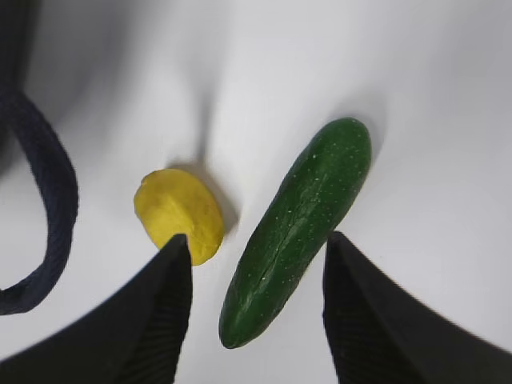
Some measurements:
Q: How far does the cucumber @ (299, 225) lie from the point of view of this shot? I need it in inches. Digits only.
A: 9.1
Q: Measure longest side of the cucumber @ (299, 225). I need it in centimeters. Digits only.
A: 16.8
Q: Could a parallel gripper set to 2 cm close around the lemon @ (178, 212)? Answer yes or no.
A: no
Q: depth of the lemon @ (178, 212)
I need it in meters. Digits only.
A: 0.241
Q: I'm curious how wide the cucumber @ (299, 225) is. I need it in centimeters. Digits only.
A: 4.0
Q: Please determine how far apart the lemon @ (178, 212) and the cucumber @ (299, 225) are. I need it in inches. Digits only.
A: 2.9
